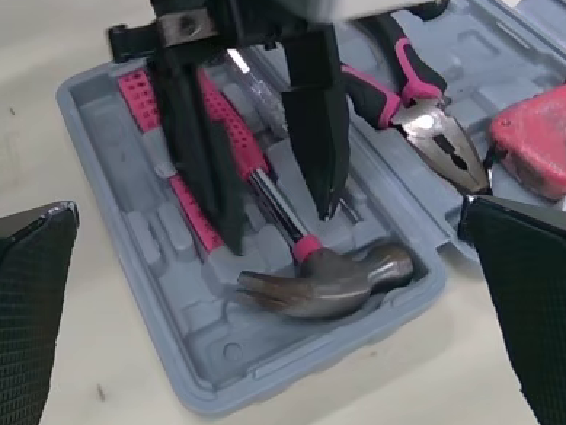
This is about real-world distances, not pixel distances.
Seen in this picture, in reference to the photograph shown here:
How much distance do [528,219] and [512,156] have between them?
20.0 cm

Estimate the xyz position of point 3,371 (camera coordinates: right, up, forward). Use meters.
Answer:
(-0.034, -0.019, 0.067)

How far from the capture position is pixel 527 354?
0.296 feet

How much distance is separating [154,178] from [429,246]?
129 mm

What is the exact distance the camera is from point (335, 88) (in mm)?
211

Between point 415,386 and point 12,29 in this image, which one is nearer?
point 415,386

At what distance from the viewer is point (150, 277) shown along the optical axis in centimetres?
24.4

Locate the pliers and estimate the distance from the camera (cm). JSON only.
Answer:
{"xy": [415, 105], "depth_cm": 29.2}

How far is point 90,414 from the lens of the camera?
0.230 m

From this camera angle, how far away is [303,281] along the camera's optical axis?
22.9 centimetres

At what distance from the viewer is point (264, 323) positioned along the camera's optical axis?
23.9 centimetres

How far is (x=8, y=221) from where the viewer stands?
0.271 ft

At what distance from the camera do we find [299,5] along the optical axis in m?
0.123

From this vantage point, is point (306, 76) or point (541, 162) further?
point (541, 162)

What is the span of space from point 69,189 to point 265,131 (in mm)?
106

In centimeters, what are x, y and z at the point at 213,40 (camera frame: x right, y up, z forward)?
(-2.2, 5.5, 17.6)

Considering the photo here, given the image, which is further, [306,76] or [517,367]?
[306,76]

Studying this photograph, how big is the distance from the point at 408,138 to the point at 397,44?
6.1 cm
